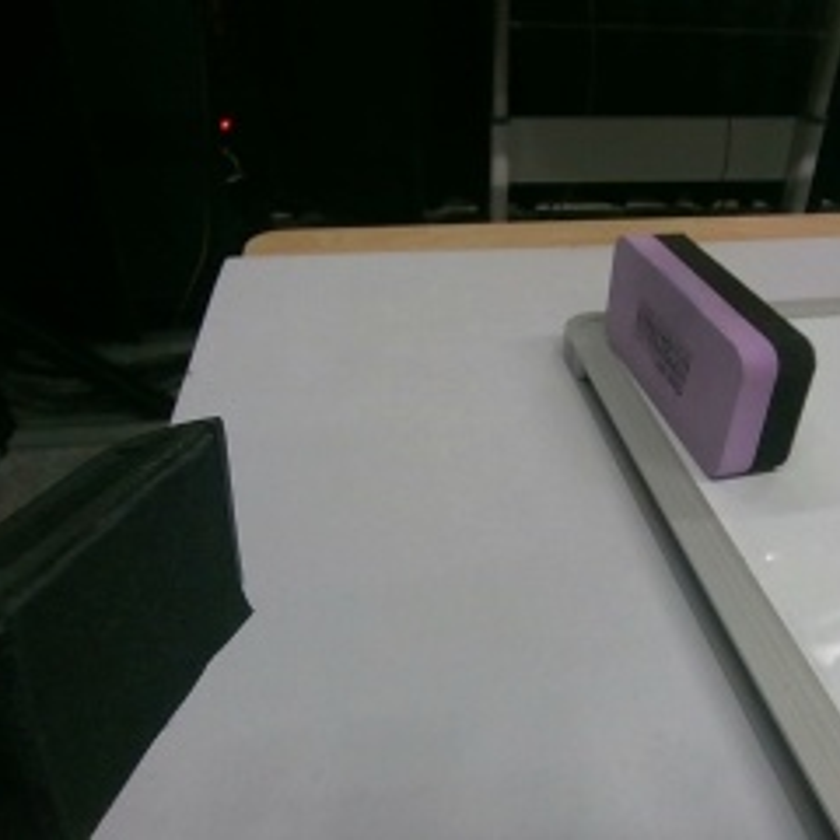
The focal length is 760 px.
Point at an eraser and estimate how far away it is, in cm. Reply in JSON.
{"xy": [719, 358], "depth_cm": 24.8}
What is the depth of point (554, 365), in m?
0.340
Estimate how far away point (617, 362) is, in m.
0.325
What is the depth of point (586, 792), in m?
0.175
